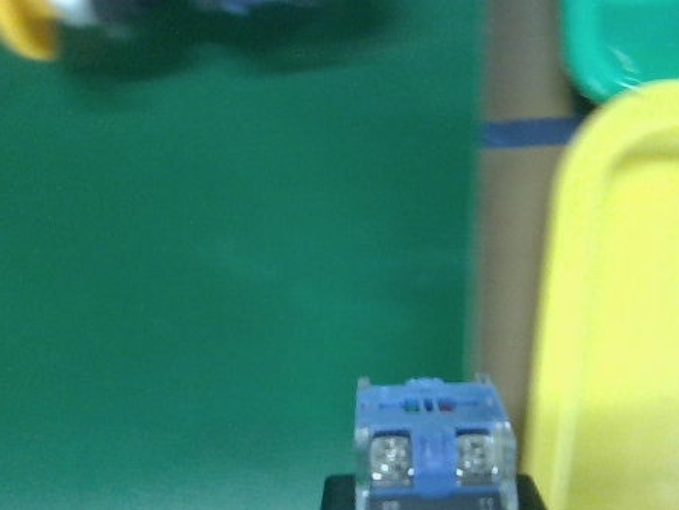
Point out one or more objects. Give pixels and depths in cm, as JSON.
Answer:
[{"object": "held button", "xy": [434, 460], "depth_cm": 13.1}]

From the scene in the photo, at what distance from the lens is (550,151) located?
245 millimetres

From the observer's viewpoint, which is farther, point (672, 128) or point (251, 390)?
point (672, 128)

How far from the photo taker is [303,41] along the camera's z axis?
167 mm

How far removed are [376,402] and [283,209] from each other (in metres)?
0.057

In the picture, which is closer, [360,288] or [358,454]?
[358,454]

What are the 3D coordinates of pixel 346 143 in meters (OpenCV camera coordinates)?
(0.002, -0.027, 0.174)

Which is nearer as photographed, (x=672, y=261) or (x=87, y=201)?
(x=87, y=201)

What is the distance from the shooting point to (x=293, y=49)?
168mm

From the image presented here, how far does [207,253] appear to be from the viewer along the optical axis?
178 millimetres

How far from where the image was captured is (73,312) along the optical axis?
0.179 m

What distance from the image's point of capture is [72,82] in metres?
0.166

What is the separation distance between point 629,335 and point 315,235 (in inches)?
5.86

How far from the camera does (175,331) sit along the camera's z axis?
0.182m

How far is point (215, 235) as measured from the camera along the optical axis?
0.581ft

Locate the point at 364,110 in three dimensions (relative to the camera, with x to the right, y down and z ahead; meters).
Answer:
(0.006, -0.035, 0.172)

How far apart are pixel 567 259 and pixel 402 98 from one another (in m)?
0.087

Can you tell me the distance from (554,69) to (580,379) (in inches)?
4.60
